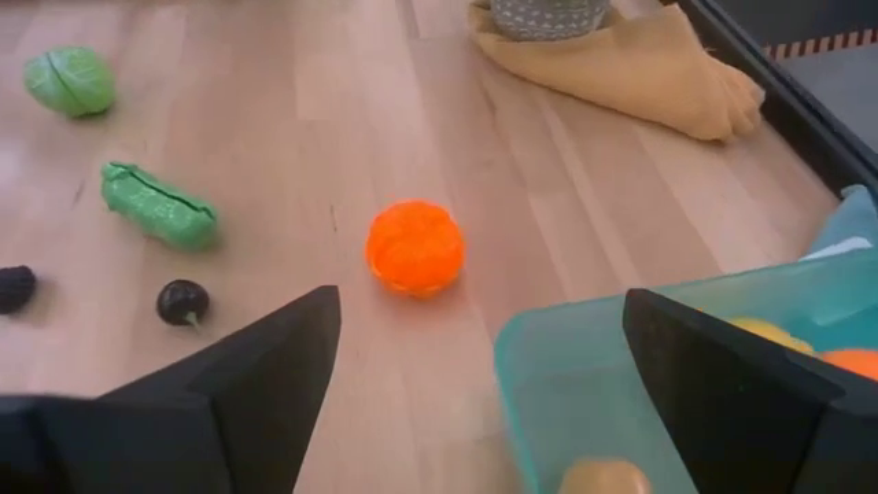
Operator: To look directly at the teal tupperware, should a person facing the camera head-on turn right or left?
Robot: left
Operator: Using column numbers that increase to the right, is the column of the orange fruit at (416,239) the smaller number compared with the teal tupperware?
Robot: yes
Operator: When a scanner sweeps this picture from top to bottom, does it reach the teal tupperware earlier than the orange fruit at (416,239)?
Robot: no
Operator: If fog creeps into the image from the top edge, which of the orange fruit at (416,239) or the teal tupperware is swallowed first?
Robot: the orange fruit
